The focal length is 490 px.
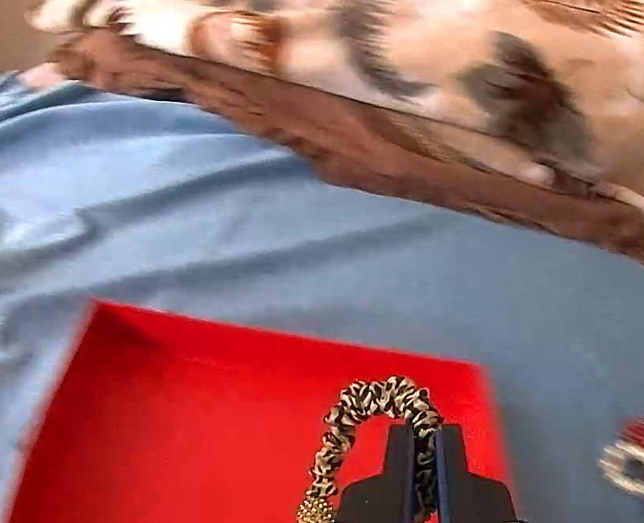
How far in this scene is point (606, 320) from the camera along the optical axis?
38.3 cm

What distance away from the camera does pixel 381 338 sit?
0.333 metres

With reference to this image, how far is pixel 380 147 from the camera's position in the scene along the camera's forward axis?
0.483 meters

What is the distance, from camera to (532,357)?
337mm

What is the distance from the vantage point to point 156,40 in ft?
1.591

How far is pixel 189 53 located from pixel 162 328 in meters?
0.327

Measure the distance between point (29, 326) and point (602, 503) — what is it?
38.7 centimetres

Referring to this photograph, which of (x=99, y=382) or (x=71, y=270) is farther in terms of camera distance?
(x=71, y=270)

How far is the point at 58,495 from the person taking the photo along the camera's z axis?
7.77 inches

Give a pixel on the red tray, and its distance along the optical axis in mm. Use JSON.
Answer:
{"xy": [175, 453], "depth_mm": 237}

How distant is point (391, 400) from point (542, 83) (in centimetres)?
38.3

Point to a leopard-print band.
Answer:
(379, 407)

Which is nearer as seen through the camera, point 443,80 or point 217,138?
point 443,80

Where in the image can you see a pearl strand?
(638,476)

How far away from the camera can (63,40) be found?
612 mm

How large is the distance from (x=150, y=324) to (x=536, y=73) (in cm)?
38.1

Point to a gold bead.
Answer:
[313, 515]

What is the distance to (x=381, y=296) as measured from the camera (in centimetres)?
36.7

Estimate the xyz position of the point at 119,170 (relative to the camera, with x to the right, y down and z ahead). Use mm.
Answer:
(-196, -88, 436)

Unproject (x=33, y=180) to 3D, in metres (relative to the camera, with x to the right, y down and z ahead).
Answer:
(-0.287, -0.084, 0.418)

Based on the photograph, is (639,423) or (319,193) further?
(319,193)
